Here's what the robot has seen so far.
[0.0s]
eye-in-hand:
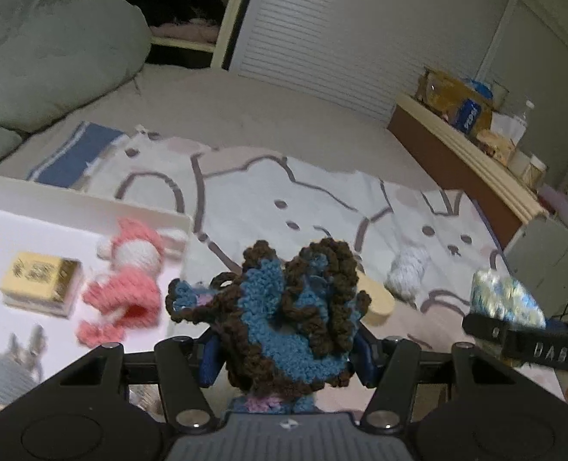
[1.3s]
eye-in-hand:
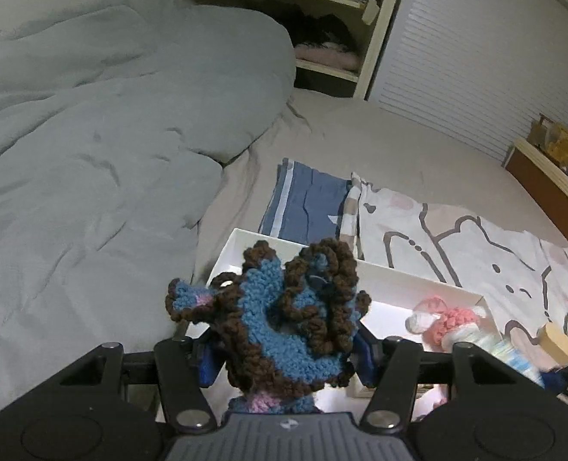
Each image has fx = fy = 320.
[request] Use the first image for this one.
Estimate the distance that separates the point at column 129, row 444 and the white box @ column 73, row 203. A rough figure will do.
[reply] 33 cm.
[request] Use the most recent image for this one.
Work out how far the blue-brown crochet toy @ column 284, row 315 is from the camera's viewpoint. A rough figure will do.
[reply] 11 cm.
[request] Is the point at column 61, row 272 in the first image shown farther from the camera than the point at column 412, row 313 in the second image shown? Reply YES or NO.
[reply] NO.
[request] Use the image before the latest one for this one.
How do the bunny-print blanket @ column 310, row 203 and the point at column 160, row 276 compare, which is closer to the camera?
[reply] The point at column 160, row 276.
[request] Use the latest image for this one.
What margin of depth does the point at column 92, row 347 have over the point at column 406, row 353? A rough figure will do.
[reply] 9 cm.
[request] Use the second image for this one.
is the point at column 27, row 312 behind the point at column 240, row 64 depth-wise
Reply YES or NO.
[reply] NO.
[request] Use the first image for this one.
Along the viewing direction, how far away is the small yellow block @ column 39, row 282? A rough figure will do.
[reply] 22 cm.
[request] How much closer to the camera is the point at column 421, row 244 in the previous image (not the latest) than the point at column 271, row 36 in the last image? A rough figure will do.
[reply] 29 cm.
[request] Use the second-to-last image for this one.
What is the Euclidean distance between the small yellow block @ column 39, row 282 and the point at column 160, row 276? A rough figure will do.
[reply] 12 cm.
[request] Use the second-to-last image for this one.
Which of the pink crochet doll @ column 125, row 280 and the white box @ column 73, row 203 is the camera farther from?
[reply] The white box.
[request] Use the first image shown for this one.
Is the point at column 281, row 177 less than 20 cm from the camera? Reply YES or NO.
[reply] NO.
